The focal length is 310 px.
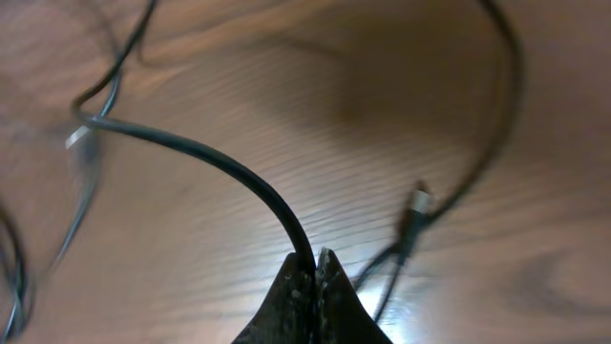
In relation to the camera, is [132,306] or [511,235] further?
[132,306]

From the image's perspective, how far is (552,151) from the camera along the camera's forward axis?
179 millimetres

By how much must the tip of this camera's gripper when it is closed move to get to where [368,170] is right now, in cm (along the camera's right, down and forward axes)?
(4.2, -3.5, 10.1)

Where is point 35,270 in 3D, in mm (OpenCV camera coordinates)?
(-208, 78, 239)

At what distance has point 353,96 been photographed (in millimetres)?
195

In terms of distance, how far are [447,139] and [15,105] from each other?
312 mm

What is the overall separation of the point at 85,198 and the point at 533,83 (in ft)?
1.013

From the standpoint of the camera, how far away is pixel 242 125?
0.207 metres

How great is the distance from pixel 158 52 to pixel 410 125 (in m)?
0.176

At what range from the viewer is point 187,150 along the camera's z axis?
0.703 ft

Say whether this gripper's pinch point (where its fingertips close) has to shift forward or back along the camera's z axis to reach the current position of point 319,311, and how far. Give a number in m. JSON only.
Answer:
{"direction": "back", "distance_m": 0.029}

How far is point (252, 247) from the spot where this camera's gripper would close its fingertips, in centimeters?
12.2

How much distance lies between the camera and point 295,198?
20.4cm

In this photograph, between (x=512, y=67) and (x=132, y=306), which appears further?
(x=132, y=306)

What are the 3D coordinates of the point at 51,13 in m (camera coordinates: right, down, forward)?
(-0.185, -0.115, 0.226)

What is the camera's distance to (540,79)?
17.8cm

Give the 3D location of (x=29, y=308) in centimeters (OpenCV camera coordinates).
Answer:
(-21.5, 10.8, 24.2)

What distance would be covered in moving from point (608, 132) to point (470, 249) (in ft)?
0.329

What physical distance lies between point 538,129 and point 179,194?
232mm

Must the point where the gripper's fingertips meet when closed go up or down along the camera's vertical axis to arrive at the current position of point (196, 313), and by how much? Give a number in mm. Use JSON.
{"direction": "down", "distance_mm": 67}

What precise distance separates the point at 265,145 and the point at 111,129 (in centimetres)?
11.6

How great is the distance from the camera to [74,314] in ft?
0.774

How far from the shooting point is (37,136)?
23.3 cm

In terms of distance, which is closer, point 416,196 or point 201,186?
point 416,196

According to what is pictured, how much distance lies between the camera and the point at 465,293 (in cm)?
19.0
